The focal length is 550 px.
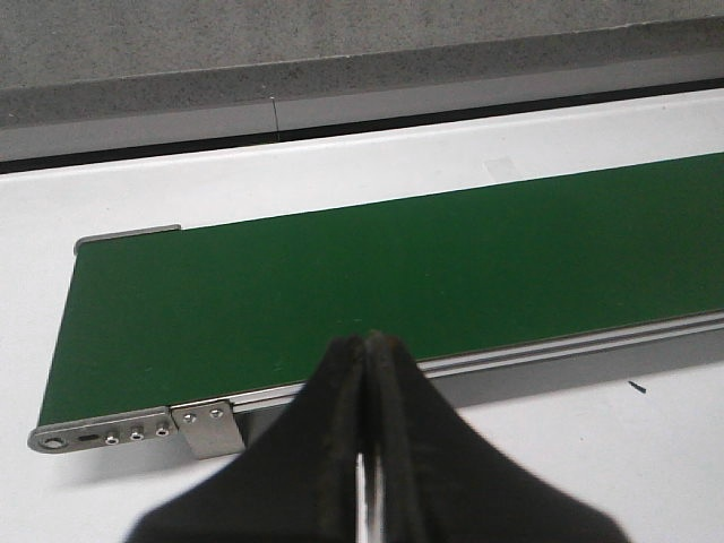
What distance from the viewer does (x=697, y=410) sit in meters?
0.389

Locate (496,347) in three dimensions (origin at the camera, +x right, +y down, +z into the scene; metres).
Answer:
(0.083, 0.064, 0.348)

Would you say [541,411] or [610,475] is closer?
[610,475]

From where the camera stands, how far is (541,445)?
0.377 meters

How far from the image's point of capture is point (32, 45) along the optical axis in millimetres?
566

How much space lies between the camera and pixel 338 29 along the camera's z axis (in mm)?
579

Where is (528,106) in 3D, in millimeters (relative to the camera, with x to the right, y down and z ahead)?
(190, -160, 640)

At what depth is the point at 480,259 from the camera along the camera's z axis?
39.8 centimetres

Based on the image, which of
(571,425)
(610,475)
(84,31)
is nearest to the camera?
(610,475)

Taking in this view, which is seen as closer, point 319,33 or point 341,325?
point 341,325

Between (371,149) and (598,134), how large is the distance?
247 millimetres

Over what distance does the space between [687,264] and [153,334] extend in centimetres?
36.5

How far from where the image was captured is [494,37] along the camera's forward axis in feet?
1.838

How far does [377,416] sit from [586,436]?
0.337 metres

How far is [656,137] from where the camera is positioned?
60.0 centimetres

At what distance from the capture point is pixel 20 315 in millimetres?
455

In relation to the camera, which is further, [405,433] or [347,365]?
[347,365]

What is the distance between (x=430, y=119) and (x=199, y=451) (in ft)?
1.403

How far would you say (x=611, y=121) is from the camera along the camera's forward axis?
62.1cm

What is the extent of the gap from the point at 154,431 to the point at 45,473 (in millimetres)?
104

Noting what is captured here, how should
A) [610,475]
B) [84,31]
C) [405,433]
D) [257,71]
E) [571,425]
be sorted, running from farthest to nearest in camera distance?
1. [84,31]
2. [257,71]
3. [571,425]
4. [610,475]
5. [405,433]

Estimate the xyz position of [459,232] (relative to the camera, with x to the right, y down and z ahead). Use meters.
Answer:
(0.073, -0.010, 0.417)

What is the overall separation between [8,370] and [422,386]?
43.6 cm
